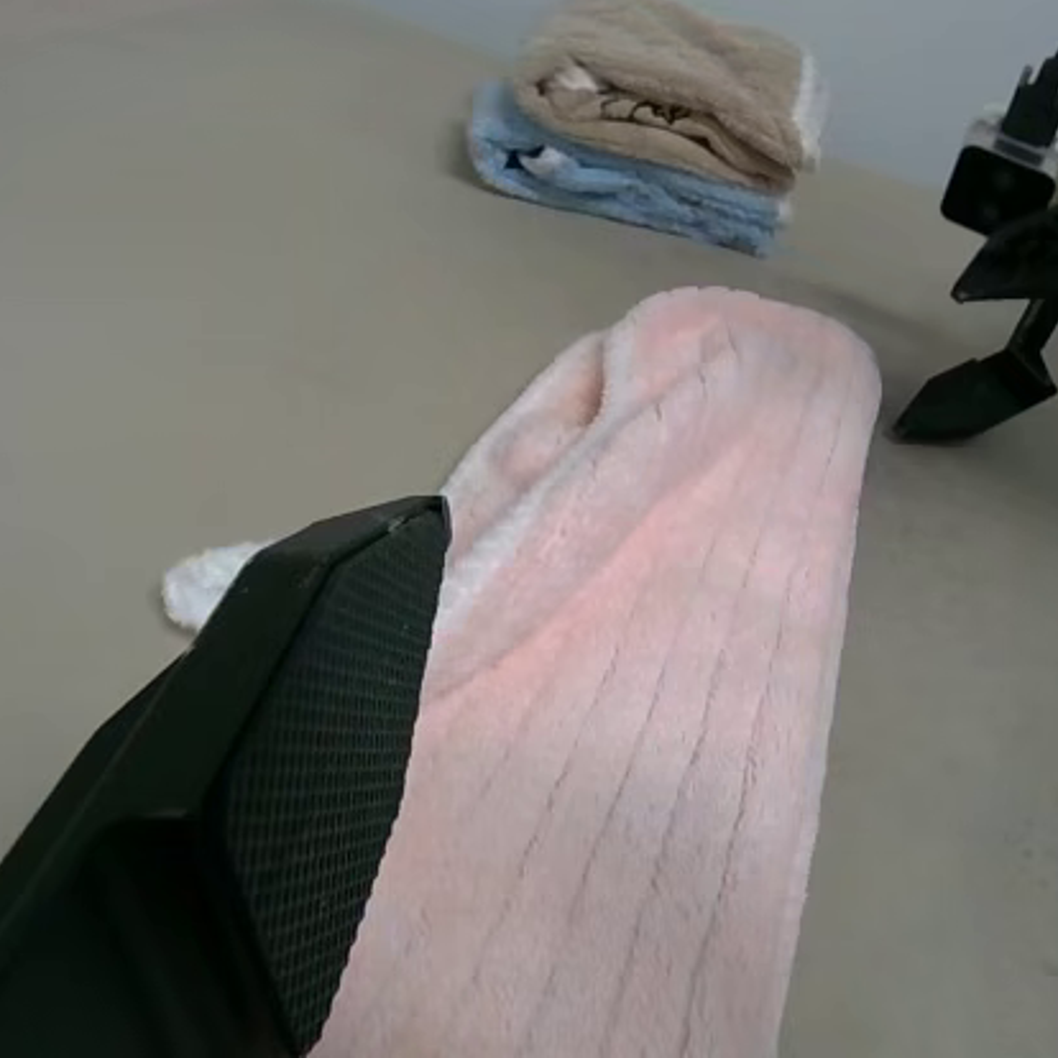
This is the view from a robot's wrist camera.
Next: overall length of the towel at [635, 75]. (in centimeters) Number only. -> 13.6
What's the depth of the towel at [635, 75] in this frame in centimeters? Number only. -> 42.8
